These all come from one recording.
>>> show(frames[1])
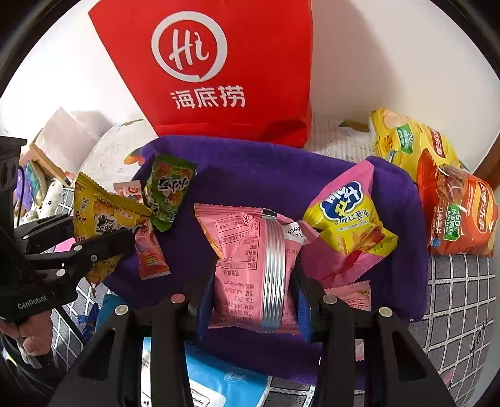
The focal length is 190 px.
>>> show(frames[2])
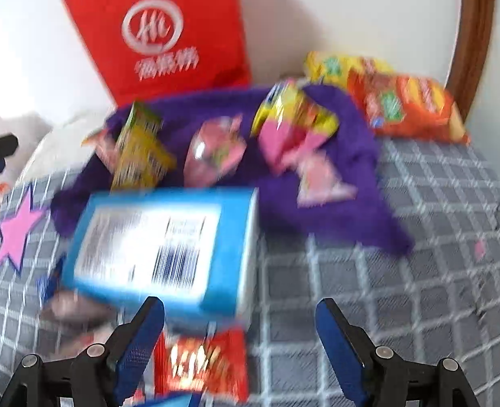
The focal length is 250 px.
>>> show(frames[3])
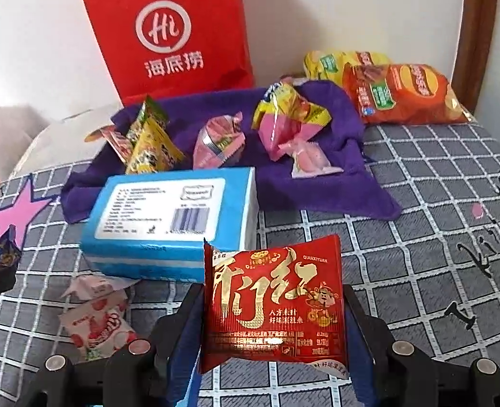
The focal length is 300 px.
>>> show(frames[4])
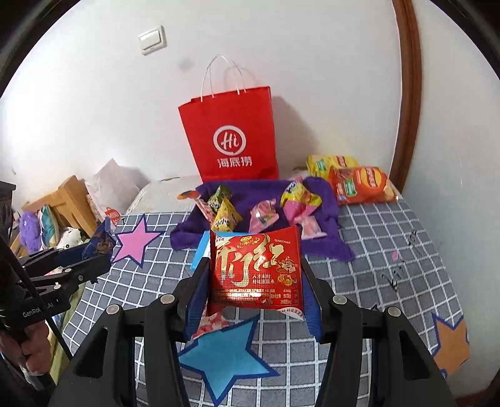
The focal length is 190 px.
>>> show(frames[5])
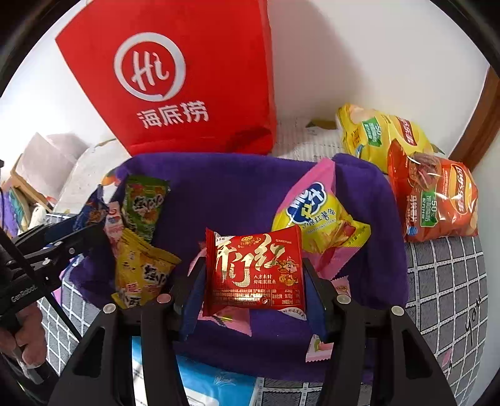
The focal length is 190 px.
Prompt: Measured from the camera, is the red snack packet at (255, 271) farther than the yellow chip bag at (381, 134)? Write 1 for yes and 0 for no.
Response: 0

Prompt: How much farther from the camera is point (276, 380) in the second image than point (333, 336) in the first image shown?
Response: 92 mm

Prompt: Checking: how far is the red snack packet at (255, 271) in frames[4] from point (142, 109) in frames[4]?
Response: approximately 675 mm

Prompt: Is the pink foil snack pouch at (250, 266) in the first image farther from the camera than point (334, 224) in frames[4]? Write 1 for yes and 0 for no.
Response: 0

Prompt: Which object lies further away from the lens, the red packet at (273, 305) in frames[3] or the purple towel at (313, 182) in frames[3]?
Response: the purple towel

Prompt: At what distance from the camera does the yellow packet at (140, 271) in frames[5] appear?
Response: approximately 144 mm

